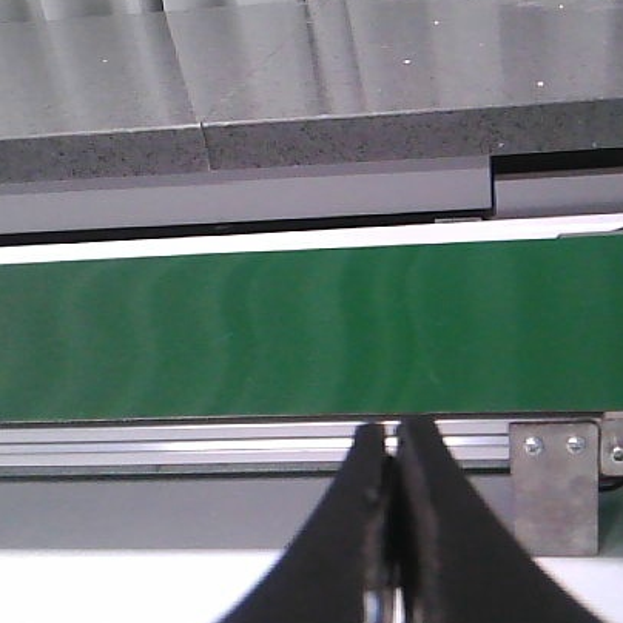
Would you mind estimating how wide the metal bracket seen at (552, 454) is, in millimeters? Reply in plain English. The span of the metal bracket seen at (552, 454) from edge to edge is 32 mm.
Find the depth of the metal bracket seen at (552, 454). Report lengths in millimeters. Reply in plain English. The metal bracket seen at (552, 454) lies at roughly 293 mm from the camera.
